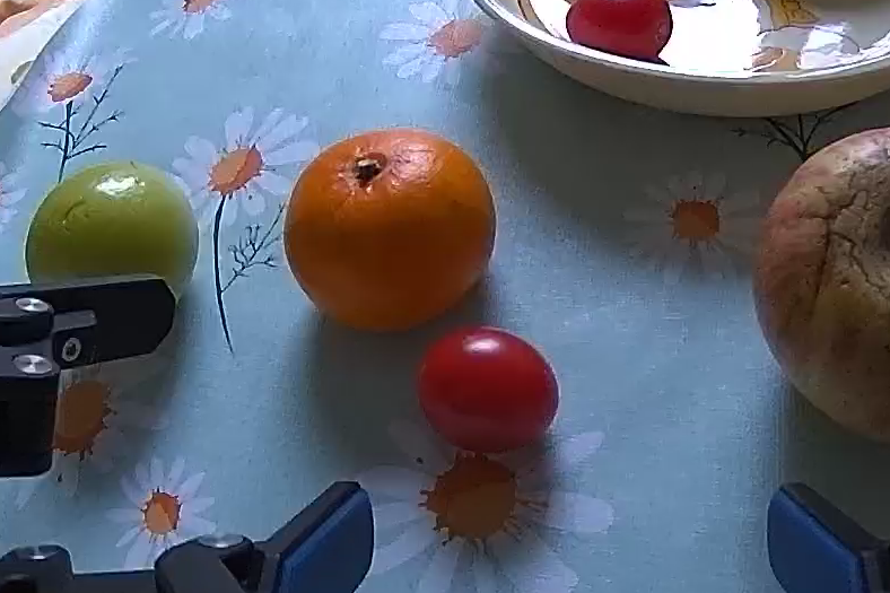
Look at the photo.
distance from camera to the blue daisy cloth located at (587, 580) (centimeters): 18.7
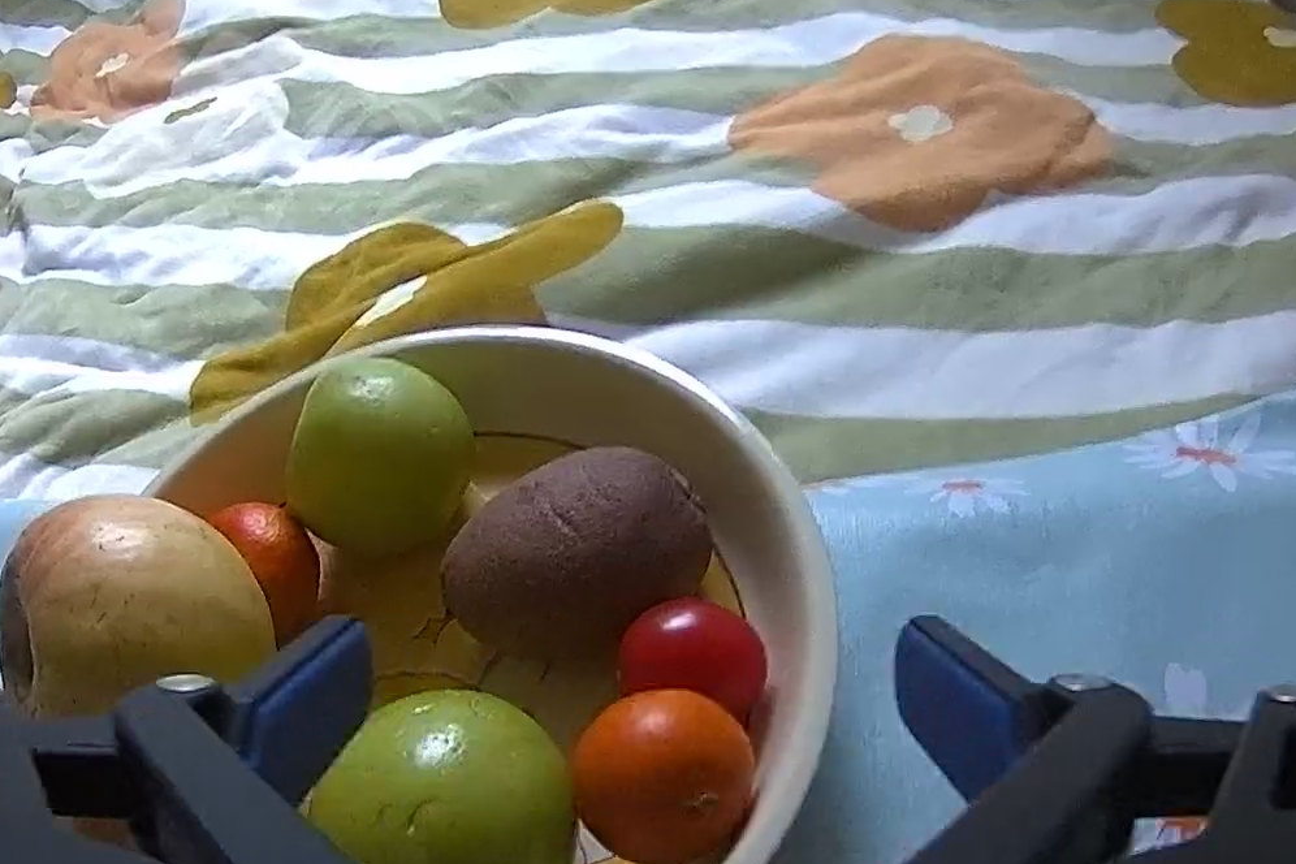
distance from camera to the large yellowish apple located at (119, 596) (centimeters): 17.1
